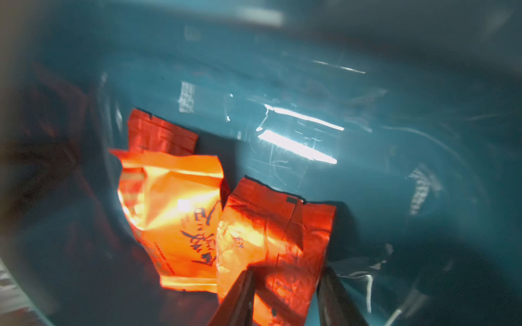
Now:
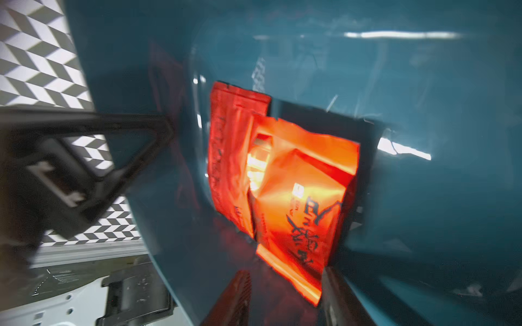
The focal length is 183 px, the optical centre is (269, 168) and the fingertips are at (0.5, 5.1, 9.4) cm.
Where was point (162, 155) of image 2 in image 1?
[59, 188]
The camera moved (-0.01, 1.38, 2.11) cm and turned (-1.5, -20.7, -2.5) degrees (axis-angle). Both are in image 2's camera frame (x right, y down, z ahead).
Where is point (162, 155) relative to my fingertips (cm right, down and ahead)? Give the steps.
In image 1: (59, 188)
Lens distortion: small, but non-square pixels can throw off triangulation
Depth ≈ 14.8 cm
Right of the camera = (x − centre x) × depth ÷ focal length = (162 − 269) × 14.8 ÷ 183 = -8.7 cm
Down from the camera = (y − centre y) × depth ÷ focal length = (155 − 168) × 14.8 ÷ 183 = -1.1 cm
From the fingertips = (right, down, depth) − fingertips = (-8.7, -1.1, 14.8) − (0.5, 5.1, 9.4) = (-9.2, -6.2, 5.4) cm
Between the fingers? no
